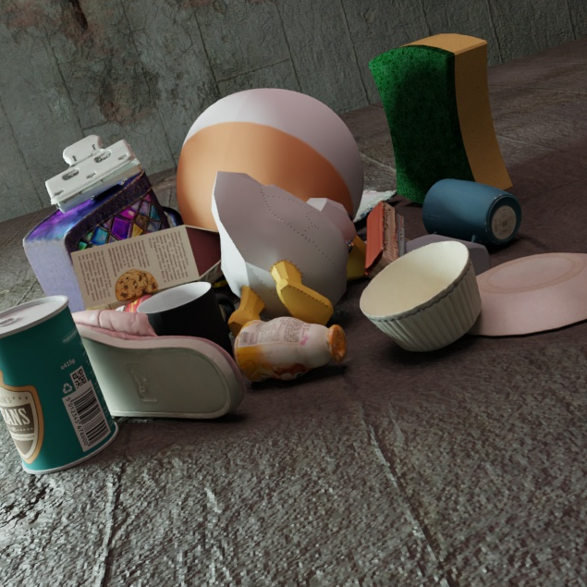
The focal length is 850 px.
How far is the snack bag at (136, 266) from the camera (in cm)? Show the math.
Edge pixels: (77, 283), (219, 247)
Actual size: about 18.0 cm
Size in the image = sqrt((219 - 77)^2 + (283 - 247)^2) = 146 px
Distance from the camera = focal length * actual size / size in the image = 850 * 18.0 / 146 = 104.8 cm
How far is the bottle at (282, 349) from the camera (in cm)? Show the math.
Edge pixels: (234, 351), (346, 345)
Actual size: about 11.1 cm
Size in the image = sqrt((346 - 234)^2 + (351 - 345)^2) = 112 px
Distance from the camera = focal length * actual size / size in the image = 850 * 11.1 / 112 = 84.2 cm
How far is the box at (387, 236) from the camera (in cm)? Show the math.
Edge pixels: (380, 202), (378, 272)
Actual size: about 8.4 cm
Size in the image = sqrt((380 - 378)^2 + (272 - 202)^2) = 70 px
Distance from the camera = focal length * actual size / size in the image = 850 * 8.4 / 70 = 102.0 cm
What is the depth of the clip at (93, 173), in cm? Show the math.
Edge pixels: (46, 189), (131, 146)
Actual size: about 12.9 cm
Size in the image = sqrt((131 - 46)^2 + (189 - 146)^2) = 95 px
Distance from the camera = focal length * actual size / size in the image = 850 * 12.9 / 95 = 115.4 cm
